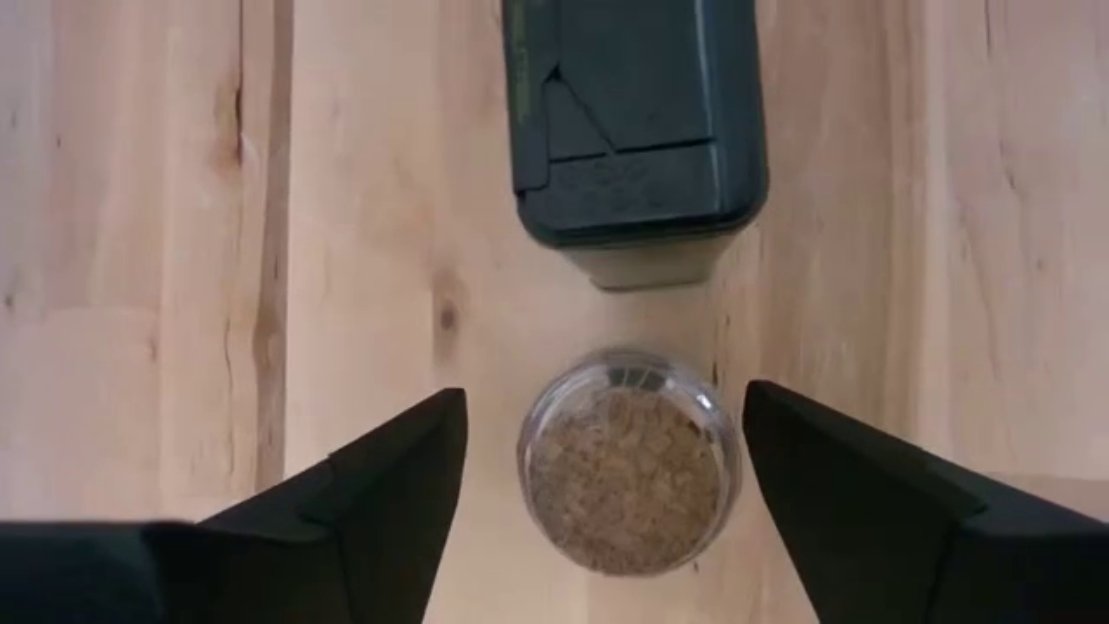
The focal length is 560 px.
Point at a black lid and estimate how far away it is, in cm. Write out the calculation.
Pixel: (633, 70)
Edges: (511, 125), (759, 110)
Size in the image = √((759 - 511)² + (125 - 110)²) = 248 px
Physical size ≈ 3.0 cm
Distance = focal length · physical size / size in the image = 560 · 3.0 / 248 = 6.8 cm
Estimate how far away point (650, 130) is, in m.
0.067
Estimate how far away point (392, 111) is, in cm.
16.2
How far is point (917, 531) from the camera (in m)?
0.063
